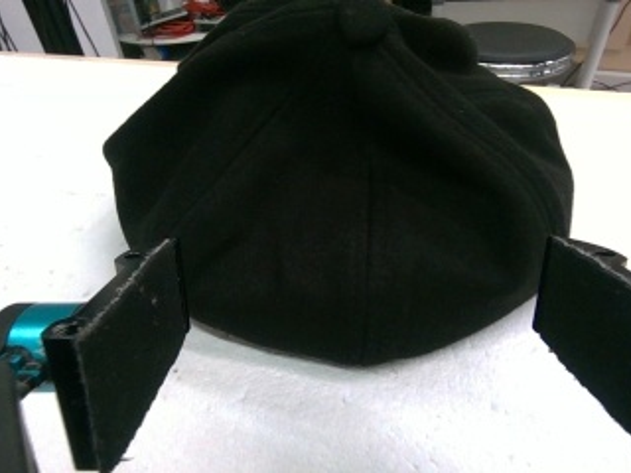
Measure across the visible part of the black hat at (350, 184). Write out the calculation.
Actual span ≈ 16.5 cm
Endpoints: (215, 326), (474, 55)
Span in pixels = √((474 - 215)² + (326 - 55)²) = 375 px
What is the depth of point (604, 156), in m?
0.30
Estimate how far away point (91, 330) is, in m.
0.06
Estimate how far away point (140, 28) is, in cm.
272.2
